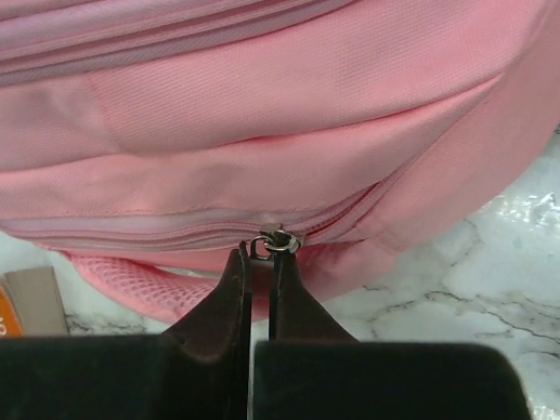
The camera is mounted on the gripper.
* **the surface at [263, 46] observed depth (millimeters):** 106
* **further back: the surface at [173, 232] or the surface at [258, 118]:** surface at [173, 232]
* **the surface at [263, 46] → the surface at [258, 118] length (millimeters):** 18
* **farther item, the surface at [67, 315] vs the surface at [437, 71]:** surface at [67, 315]
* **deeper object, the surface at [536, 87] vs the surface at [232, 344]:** surface at [536, 87]
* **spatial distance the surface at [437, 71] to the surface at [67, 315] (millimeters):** 255
